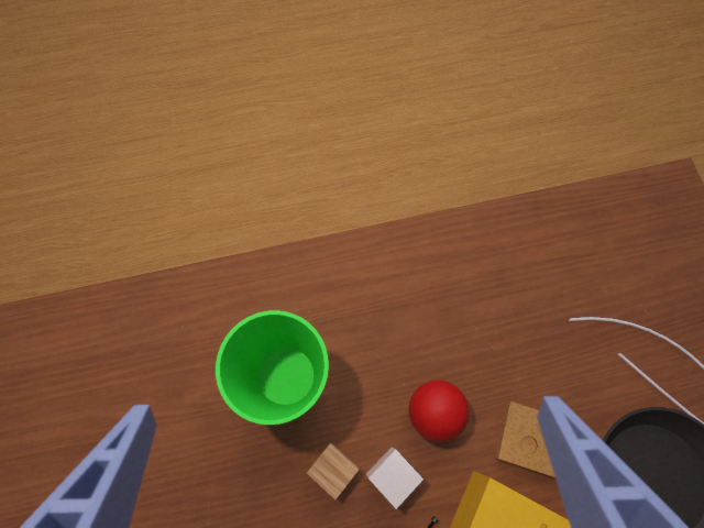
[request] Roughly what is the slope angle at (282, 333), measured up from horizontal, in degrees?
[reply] Roughly 83 deg.
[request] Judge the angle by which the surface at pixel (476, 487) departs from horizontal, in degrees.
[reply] Roughly 90 deg.
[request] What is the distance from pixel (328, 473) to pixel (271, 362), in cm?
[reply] Roughly 11.5 cm.
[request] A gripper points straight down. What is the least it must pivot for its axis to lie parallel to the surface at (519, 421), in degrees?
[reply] Roughly 90 deg.
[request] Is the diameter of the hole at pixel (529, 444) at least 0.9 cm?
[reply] Yes.
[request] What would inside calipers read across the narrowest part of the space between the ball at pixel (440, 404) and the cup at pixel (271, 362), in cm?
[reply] Roughly 8.5 cm.
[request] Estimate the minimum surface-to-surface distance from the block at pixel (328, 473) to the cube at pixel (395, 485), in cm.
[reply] Roughly 1.0 cm.
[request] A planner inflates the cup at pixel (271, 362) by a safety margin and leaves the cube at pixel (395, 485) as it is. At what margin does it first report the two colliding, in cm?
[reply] Roughly 8.3 cm.
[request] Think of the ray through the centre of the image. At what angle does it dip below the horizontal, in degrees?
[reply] Roughly 73 deg.
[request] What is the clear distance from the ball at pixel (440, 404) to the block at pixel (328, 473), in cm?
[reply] Roughly 6.1 cm.
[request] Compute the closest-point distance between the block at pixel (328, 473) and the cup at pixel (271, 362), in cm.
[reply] Roughly 4.2 cm.
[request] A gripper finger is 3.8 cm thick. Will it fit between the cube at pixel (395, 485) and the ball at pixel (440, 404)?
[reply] No.
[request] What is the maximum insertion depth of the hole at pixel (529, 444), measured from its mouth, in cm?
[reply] Roughly 0.4 cm.
